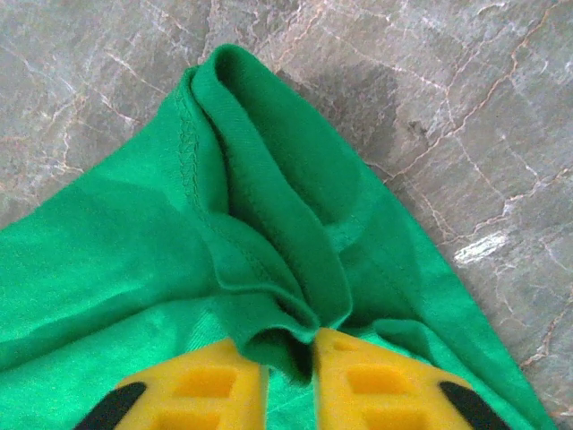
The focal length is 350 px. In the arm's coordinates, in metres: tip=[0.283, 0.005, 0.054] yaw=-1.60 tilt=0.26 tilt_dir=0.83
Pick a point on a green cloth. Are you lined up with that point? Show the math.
Green cloth: at (237, 223)
Where the gripper would land: (291, 343)
Offset right in the image ≈ -0.021 m
Offset up in the image ≈ 0.026 m
Image right, in the arm's axes = (cos(yaw), sin(yaw)) = (cos(-1.60), sin(-1.60)) = (-0.029, -1.000)
Image up, in the arm's axes = (-sin(yaw), cos(yaw)) = (1.000, -0.029)
Move = offset right × image right + offset up × image up = -0.021 × (-0.029, -1.000) + 0.026 × (1.000, -0.029) = (0.027, 0.020) m
Goal = tip + move = (0.283, 0.005) + (0.027, 0.020) = (0.310, 0.025) m
Length of the move = √(0.027² + 0.020²) = 0.034 m
Lined up (within 0.02 m)? 0.034 ≥ 0.02, so no
